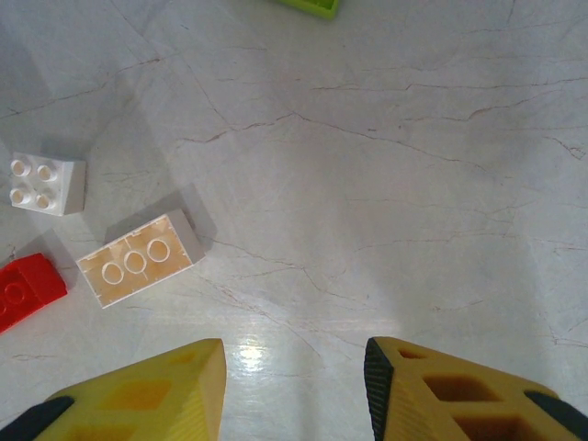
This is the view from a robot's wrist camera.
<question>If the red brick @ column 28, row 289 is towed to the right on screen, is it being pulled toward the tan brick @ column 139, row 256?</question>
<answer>yes</answer>
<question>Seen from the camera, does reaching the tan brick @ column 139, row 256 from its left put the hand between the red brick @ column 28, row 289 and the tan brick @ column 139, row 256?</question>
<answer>yes</answer>
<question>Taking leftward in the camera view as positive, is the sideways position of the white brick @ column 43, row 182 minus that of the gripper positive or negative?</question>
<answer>positive</answer>
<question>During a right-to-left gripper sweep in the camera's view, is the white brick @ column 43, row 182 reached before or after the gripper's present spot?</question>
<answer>after</answer>
